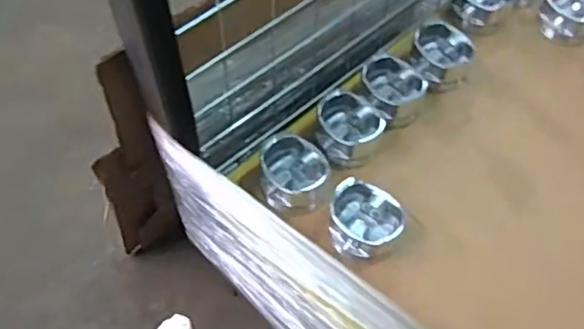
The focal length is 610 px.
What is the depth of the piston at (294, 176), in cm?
67.0
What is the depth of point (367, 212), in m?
0.612
